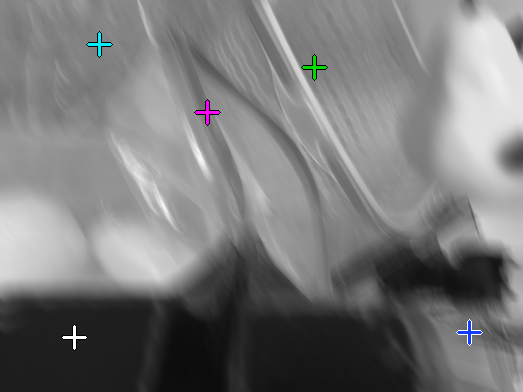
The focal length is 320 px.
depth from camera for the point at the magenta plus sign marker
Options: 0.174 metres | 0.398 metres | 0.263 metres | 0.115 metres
0.115 metres

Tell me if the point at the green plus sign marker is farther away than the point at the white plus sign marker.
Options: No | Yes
Yes

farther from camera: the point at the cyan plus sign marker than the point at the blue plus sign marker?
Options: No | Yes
No

